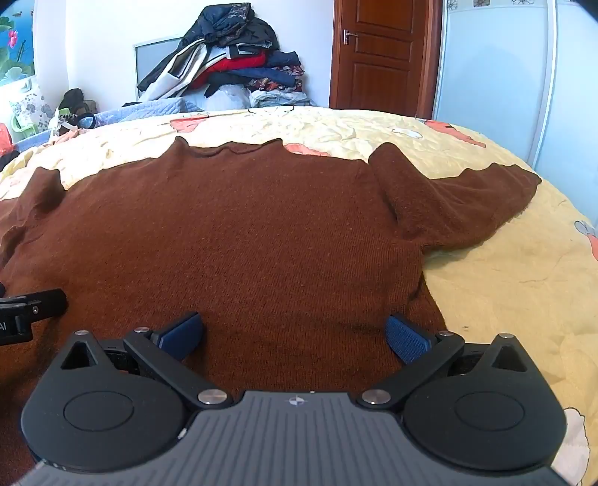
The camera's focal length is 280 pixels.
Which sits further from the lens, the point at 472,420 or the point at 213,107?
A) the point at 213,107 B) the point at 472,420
A

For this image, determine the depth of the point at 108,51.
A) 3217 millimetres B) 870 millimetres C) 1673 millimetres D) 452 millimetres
C

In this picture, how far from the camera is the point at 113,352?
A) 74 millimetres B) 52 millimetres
A

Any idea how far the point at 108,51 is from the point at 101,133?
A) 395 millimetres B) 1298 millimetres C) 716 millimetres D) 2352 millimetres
D

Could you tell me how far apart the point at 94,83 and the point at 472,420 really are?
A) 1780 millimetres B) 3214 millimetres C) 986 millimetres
B

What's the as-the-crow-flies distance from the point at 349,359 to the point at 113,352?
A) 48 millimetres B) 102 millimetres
B

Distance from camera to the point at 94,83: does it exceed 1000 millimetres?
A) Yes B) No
A

